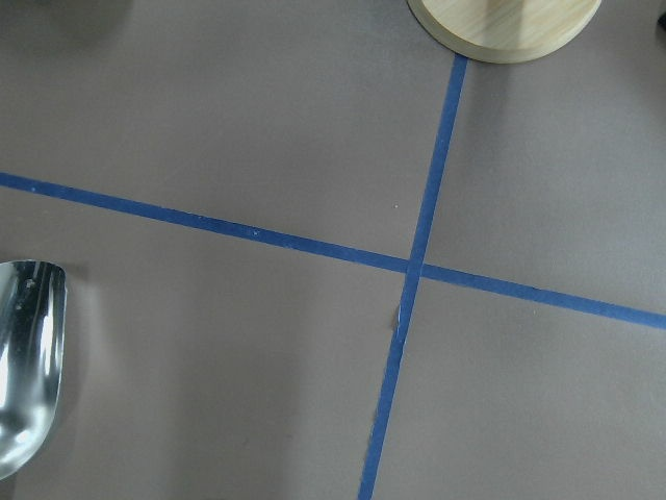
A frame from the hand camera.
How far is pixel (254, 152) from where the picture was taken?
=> 355 mm
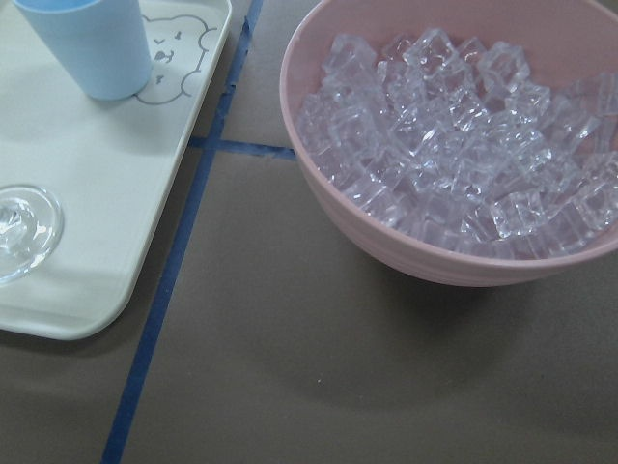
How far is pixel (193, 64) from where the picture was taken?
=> 365 mm
